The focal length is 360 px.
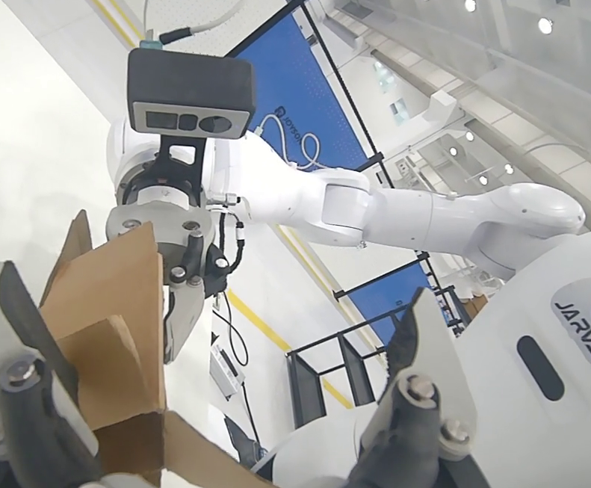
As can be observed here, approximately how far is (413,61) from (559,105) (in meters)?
2.099

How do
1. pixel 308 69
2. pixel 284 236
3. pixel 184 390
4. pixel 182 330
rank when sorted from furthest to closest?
pixel 284 236, pixel 308 69, pixel 184 390, pixel 182 330

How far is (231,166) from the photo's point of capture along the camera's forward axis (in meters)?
0.346

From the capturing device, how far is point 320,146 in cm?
326.8

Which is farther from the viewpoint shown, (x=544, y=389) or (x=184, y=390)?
(x=184, y=390)

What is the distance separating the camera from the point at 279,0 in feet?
8.648

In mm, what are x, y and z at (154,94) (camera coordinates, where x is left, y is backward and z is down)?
(68, -170, -73)

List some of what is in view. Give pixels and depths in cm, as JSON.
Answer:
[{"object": "carton", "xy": [117, 336], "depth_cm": 10.5}]

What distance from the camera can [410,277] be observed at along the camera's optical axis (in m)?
4.182

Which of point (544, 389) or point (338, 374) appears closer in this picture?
point (544, 389)

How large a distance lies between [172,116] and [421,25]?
6806 millimetres

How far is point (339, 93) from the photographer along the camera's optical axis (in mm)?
3353

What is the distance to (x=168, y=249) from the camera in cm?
21.1

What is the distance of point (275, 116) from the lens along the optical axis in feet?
9.953

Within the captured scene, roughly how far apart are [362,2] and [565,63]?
316.9cm

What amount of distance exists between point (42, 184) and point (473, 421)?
0.486 meters

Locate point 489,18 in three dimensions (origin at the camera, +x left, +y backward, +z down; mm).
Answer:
(-2396, -4934, -2803)

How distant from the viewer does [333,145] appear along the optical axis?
3.270 metres
